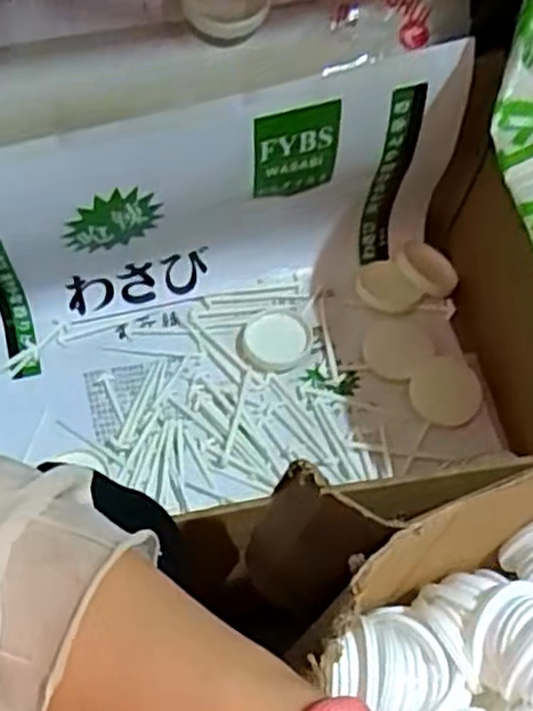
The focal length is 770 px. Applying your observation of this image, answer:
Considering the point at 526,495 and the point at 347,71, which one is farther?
the point at 347,71

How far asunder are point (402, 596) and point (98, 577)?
33.5 centimetres

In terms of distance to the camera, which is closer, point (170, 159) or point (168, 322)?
point (170, 159)

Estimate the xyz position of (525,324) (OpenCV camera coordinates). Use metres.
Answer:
(0.283, -0.023, 0.946)

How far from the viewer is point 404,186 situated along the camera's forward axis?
3.333 feet

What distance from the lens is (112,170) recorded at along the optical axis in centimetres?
80.6

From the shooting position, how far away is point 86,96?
0.77m

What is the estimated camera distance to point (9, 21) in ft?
2.48

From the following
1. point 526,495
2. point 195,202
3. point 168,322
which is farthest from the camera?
point 168,322

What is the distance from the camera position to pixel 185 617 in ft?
0.93

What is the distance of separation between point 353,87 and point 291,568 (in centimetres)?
53.5

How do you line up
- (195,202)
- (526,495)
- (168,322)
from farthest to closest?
(168,322) → (195,202) → (526,495)

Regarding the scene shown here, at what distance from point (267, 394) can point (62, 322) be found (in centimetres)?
26.5

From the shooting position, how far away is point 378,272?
1.03 meters

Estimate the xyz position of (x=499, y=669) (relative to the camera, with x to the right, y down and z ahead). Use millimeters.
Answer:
(149, 201, 487)

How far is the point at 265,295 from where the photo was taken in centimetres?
101.1

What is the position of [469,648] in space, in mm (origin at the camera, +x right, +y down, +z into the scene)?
(134, 194, 505)

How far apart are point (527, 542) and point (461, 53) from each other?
548mm

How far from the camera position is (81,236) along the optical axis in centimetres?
86.7

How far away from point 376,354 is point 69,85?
451 millimetres

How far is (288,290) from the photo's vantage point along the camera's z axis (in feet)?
3.33

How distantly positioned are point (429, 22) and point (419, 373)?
34.6cm
